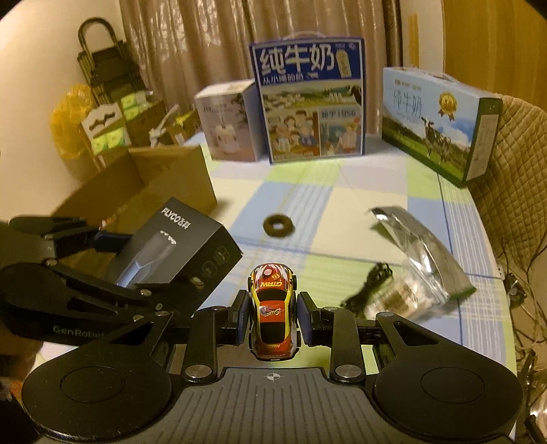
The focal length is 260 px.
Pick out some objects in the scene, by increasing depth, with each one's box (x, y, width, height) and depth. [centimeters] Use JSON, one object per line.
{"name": "silver foil pouch", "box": [371, 206, 105, 99], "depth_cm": 25.4}
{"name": "clear plastic packet", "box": [363, 260, 87, 59], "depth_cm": 25.5}
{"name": "blue milk carton box", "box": [382, 67, 120, 120], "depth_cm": 38.7}
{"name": "brown tape roll", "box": [263, 214, 32, 23], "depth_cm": 40.1}
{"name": "blue milk carton box", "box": [250, 37, 115, 126], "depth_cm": 45.5}
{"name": "brown cardboard box", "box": [52, 145, 165, 132], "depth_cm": 49.2}
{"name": "brown cardboard box", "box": [166, 109, 35, 36], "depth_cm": 111.2}
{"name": "brown cardboard box", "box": [125, 100, 41, 47], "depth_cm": 111.3}
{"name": "yellow plastic bag", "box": [50, 84, 46, 75], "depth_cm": 114.5}

